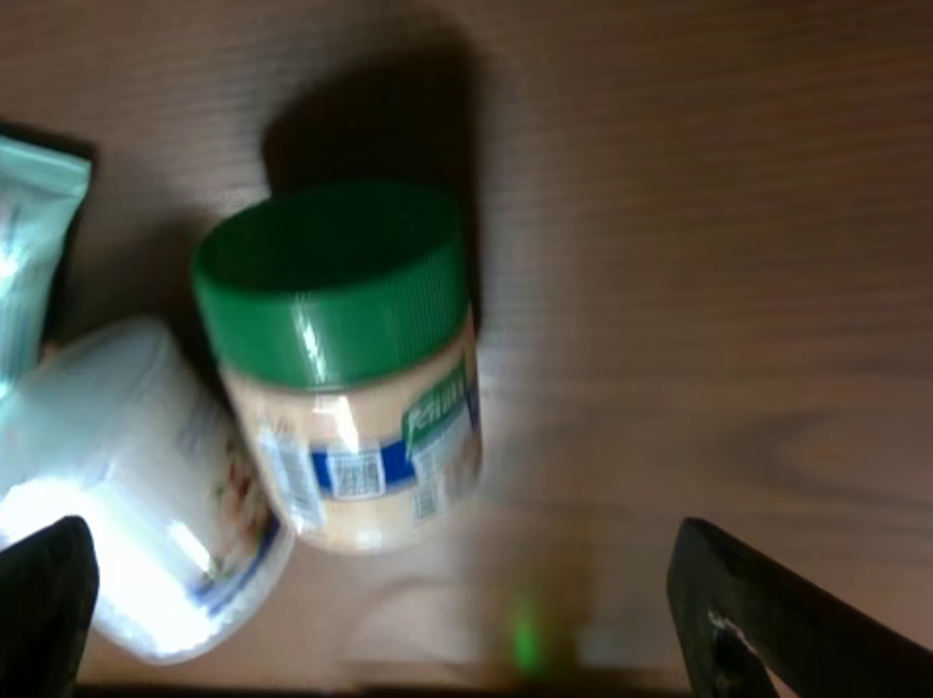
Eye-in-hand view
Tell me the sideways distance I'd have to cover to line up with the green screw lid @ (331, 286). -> About 9 millimetres left, I think.
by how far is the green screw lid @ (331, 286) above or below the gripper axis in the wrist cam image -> Shift 27 millimetres up to line up.
